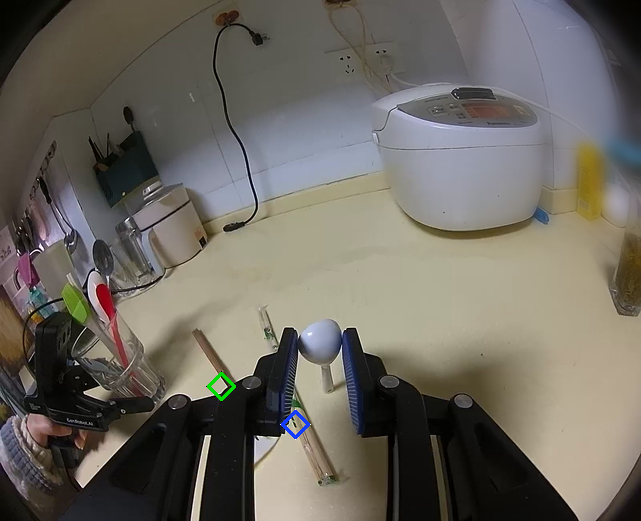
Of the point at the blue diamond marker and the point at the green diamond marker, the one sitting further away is the point at the green diamond marker.
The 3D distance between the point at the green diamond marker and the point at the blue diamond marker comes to 97 mm.
